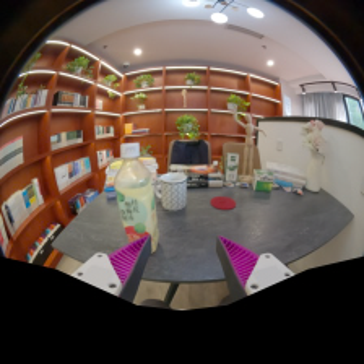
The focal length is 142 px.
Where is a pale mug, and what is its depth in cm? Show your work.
Location: (172, 191)
Opposite edges: (172, 172), (172, 210)
Size in the image = 210 - 172 = 38 px
Physical size ≈ 11.6 cm
Depth = focal length * physical size / size in the image = 142 * 11.6 / 38 = 43.3 cm
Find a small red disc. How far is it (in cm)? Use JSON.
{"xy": [223, 202], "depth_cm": 46.0}
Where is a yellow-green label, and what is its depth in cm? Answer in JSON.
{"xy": [137, 194], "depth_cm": 20.3}
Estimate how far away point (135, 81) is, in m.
2.049
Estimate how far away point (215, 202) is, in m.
0.465
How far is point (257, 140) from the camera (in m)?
1.401
